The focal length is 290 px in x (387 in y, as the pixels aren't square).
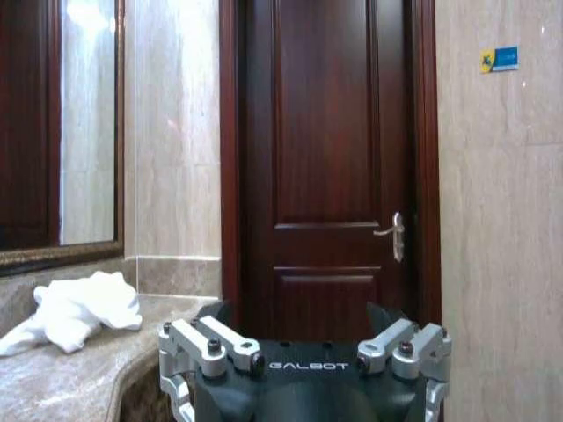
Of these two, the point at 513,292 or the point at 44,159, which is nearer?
the point at 513,292

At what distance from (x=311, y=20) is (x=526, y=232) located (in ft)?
3.349

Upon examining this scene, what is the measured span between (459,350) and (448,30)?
88.7 centimetres

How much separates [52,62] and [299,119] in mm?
1091

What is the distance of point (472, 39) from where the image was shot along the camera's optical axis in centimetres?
104.6

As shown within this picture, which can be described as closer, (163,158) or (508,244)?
(508,244)

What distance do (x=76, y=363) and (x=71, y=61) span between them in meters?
1.070

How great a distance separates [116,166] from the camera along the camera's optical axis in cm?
105.9

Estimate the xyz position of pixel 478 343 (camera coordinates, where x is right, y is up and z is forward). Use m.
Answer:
(0.702, -0.348, 1.020)

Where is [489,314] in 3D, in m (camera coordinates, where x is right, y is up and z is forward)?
(0.738, -0.269, 1.016)

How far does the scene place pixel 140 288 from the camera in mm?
1160

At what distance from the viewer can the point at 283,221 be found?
3.998ft

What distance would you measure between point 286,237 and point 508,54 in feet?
3.186

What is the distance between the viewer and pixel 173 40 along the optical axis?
47.47 inches

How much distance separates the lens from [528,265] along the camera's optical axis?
3.286 ft

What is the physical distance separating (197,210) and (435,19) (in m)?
1.065

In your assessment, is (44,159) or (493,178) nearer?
(493,178)

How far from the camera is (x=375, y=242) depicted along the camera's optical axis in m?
1.168

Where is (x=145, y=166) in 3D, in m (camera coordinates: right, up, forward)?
(-0.581, 0.151, 1.195)

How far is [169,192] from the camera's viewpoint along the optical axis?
3.870ft

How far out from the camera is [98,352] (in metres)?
0.684
